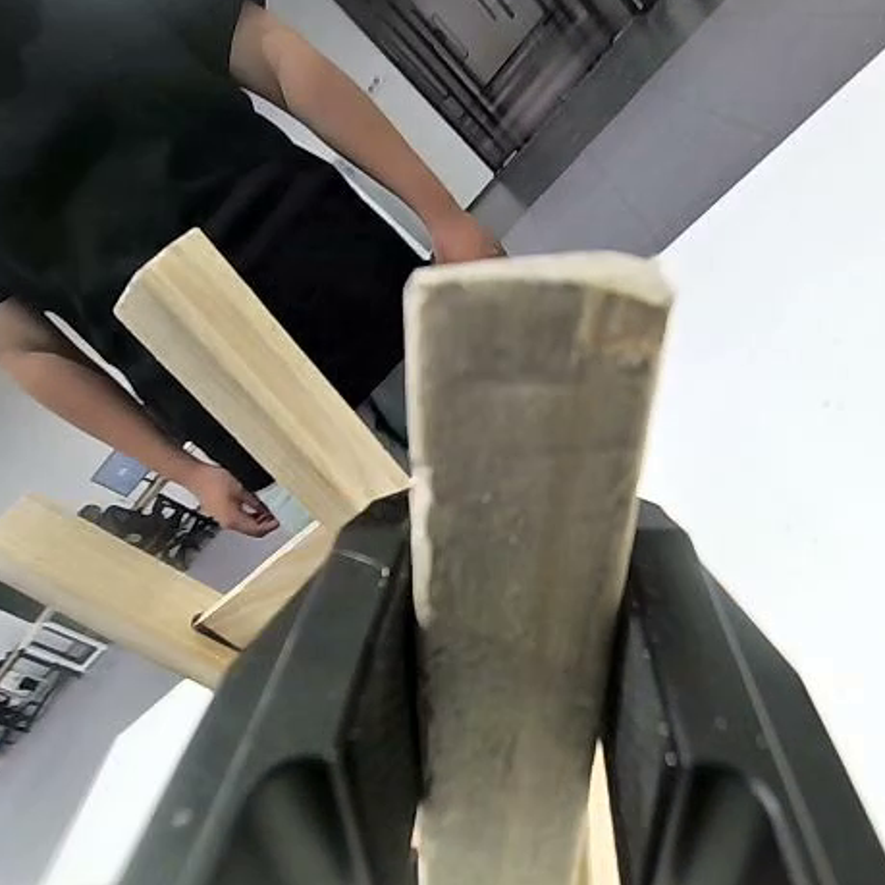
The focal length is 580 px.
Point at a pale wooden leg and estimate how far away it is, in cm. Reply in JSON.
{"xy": [535, 353], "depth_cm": 5.7}
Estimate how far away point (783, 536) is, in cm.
23.6
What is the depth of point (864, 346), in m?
0.261
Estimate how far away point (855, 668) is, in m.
0.187
